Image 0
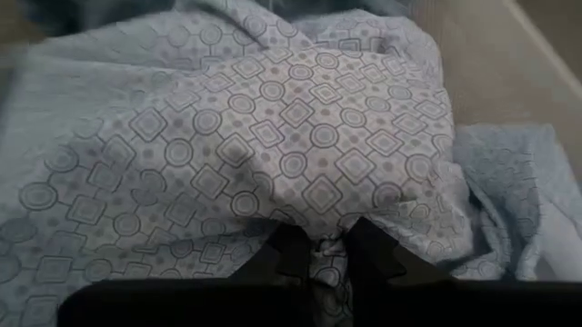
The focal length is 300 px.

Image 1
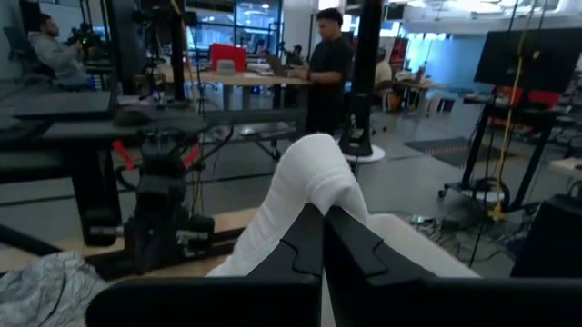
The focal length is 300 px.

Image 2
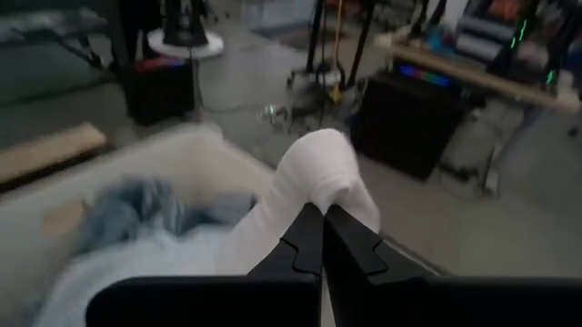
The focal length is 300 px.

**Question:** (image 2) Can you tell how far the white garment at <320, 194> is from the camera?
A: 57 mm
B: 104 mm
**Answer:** B

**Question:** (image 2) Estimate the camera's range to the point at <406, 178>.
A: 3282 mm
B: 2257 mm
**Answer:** B

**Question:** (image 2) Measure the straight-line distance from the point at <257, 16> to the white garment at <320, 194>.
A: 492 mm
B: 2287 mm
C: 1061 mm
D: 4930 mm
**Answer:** D

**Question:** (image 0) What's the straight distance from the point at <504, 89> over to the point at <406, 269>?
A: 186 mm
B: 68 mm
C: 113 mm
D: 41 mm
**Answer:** A

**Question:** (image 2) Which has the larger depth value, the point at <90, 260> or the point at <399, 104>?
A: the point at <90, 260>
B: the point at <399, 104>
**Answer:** B

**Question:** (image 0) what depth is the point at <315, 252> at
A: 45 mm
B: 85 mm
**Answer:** B

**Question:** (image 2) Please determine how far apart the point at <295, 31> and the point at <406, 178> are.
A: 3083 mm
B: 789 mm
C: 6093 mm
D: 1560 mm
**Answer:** A

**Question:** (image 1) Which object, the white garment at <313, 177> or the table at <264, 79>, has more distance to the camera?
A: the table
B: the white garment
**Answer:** A

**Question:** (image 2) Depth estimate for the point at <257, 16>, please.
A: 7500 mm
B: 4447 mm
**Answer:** B

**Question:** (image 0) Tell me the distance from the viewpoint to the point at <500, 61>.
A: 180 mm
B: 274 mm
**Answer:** A

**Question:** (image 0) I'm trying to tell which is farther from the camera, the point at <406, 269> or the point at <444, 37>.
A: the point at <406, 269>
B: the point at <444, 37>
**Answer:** B

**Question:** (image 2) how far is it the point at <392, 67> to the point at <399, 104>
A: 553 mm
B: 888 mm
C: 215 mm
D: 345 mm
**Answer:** D

